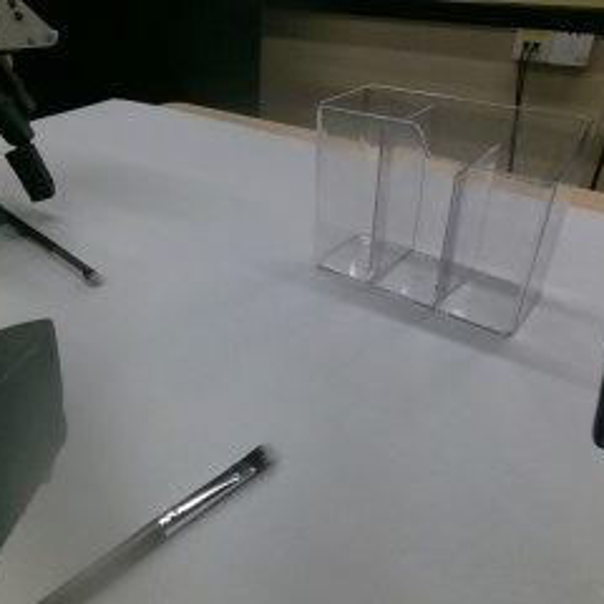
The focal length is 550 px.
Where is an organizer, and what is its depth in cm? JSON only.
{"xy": [446, 169], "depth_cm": 26.2}
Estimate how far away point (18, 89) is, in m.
0.376
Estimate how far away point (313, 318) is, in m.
0.300
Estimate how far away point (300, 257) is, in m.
0.357
